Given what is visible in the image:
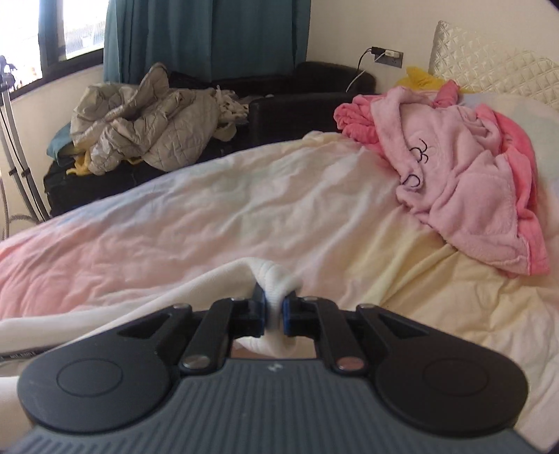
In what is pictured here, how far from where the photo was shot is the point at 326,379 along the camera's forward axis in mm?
51

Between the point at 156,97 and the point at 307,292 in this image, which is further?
the point at 156,97

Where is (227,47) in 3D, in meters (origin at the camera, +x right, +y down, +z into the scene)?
(-0.258, -1.003, 1.212)

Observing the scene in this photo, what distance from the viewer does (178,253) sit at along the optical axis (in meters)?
0.310

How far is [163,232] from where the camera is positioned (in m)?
0.328

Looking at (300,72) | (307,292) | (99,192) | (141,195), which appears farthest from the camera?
(300,72)

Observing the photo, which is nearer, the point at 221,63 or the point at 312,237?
the point at 312,237

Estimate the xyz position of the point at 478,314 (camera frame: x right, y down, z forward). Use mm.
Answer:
(258, 112, 239)

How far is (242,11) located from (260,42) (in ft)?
0.782

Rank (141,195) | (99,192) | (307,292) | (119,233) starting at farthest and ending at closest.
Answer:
(99,192) → (141,195) → (119,233) → (307,292)

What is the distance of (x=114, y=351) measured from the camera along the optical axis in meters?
0.054

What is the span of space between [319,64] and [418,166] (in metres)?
1.259

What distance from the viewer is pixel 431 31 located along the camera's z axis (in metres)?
0.733

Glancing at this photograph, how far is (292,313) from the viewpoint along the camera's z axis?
0.091 metres

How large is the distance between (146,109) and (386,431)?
1.078m

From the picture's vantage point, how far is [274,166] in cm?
46.0

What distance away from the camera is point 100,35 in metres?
0.921

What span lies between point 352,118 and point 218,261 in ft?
1.588

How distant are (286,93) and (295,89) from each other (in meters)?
0.065

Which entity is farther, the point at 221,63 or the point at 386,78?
the point at 221,63

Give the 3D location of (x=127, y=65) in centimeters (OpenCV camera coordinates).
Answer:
(-71.1, -77.9, 95.2)

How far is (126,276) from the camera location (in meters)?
0.273

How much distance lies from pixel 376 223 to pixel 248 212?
0.186 m
